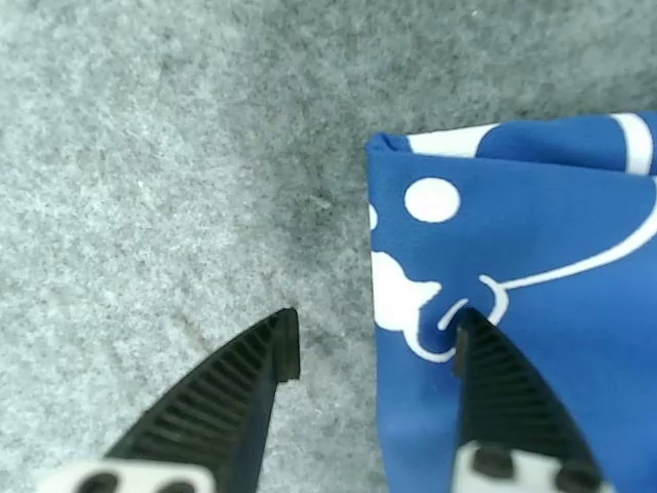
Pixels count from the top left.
direct distance the surface at column 418, row 454–the surface at column 584, row 266: 7.7 cm
viewer distance to the surface at column 254, row 454: 10.2 cm
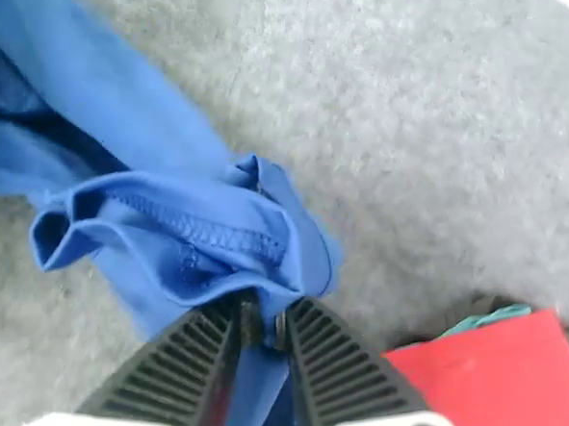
direct distance the surface at column 239, row 325–the surface at column 194, row 347: 2.1 cm
viewer distance to the surface at column 478, row 94: 33.1 cm
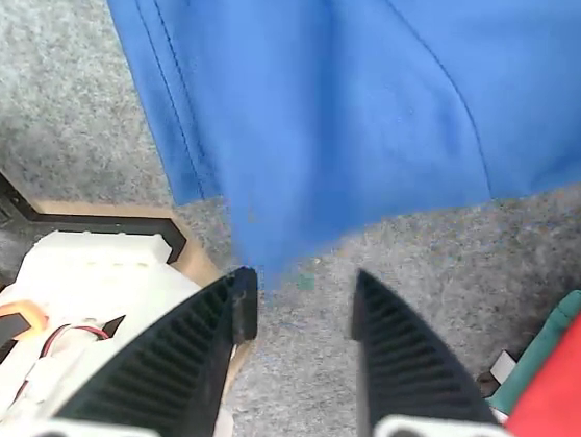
direct distance the surface at column 522, row 94–the surface at column 284, row 300: 12.9 cm
viewer distance to the surface at column 284, row 300: 22.2 cm
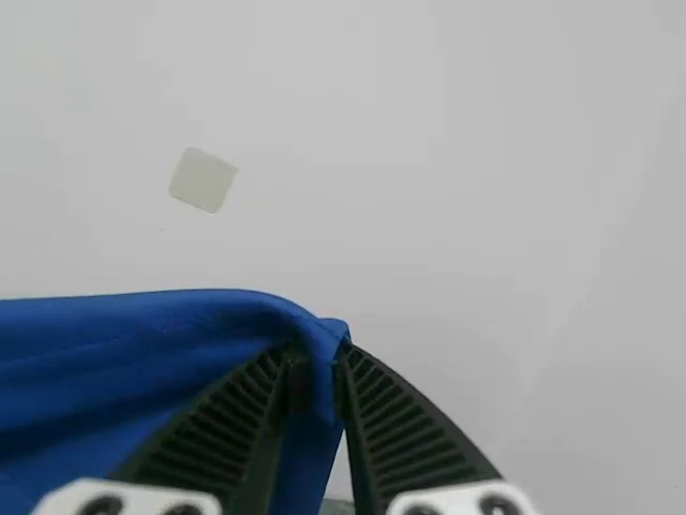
direct distance the surface at column 132, row 187–the surface at column 569, row 370: 54.5 cm
viewer distance to the surface at column 490, row 432: 63.1 cm
